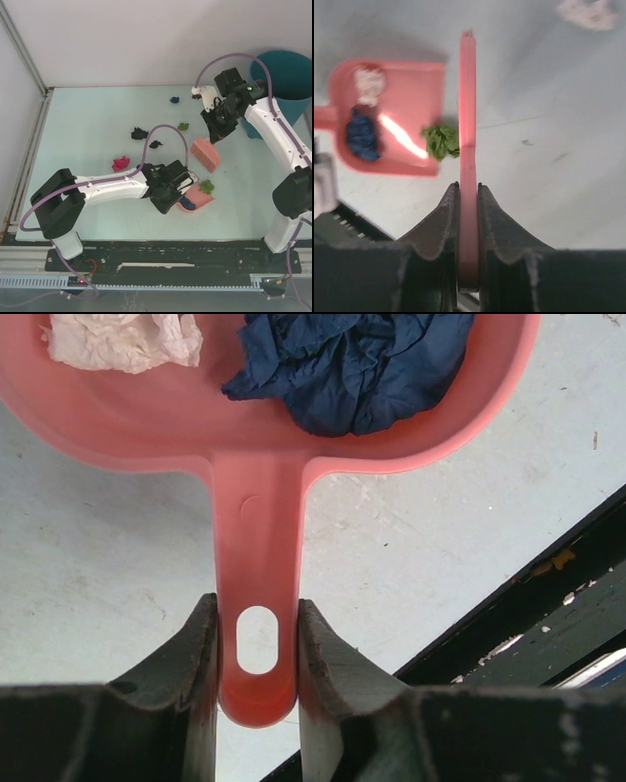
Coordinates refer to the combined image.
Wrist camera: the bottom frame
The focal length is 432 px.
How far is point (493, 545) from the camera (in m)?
0.177
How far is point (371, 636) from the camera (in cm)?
20.1
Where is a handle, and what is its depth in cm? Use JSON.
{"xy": [257, 534], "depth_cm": 12.4}
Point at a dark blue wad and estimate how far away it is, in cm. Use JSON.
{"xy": [349, 364], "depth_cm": 12.0}
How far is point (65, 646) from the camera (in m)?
0.196
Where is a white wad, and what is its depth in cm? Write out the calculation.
Position in the image: (124, 339)
Edge pixels: (49, 343), (201, 343)
Size in pixels = 201 - 49 = 152 px
Physical size: about 4.2 cm
Depth = focal length * physical size / size in pixels = 432 * 4.2 / 152 = 11.9 cm
